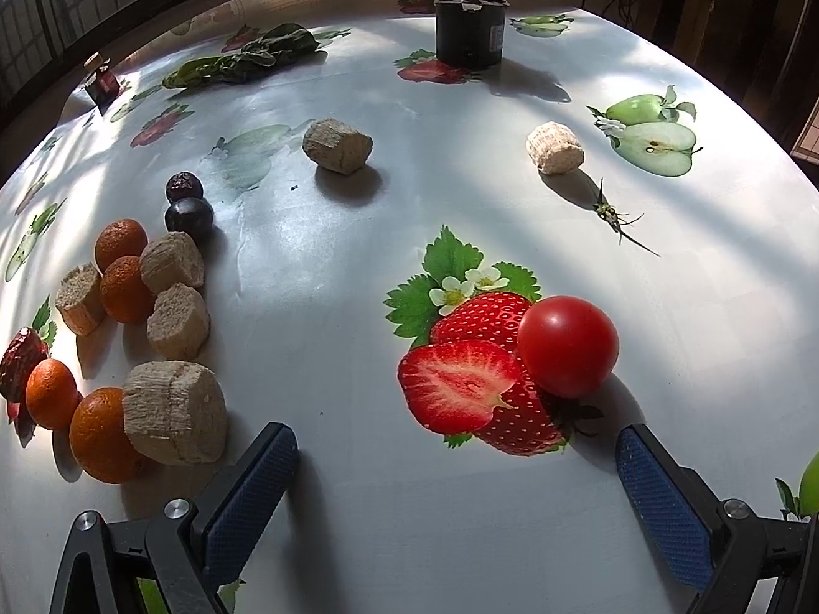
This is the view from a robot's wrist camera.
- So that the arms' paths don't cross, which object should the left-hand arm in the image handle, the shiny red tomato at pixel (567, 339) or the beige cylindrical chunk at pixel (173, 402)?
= the beige cylindrical chunk
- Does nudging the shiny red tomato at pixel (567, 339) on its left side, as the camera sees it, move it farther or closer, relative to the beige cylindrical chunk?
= farther
